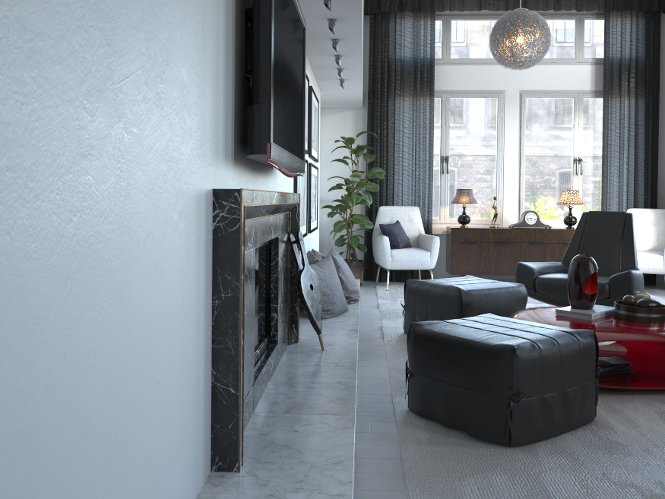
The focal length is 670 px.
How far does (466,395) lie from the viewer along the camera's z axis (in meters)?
2.58

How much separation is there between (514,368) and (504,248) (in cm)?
457

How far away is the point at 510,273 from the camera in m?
6.88

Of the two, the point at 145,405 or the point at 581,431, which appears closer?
the point at 145,405

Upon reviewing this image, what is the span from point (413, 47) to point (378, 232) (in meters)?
2.02

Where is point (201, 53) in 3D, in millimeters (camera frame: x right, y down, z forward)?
(-324, -484, 1633)

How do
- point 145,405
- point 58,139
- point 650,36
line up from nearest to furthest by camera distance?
point 58,139 < point 145,405 < point 650,36

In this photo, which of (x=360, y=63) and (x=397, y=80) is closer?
(x=360, y=63)

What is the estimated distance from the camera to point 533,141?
728 centimetres

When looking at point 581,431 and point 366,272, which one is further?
point 366,272

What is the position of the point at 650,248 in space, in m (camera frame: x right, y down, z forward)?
(3.25, -0.01, 6.93)

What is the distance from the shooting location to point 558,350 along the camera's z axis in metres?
2.58

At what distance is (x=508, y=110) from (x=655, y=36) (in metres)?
1.68

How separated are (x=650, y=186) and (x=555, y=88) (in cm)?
144

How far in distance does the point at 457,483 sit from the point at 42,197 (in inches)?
67.8

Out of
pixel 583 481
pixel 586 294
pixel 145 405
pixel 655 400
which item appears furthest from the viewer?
pixel 586 294

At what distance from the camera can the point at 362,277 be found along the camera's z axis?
7.45m

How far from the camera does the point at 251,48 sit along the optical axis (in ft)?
7.72

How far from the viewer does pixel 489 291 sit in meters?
4.09

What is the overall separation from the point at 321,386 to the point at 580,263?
1596 mm

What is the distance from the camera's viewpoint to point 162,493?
1402 mm

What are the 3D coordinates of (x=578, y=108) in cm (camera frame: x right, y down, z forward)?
(265, -152, 720)

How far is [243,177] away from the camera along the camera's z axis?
2.26 m
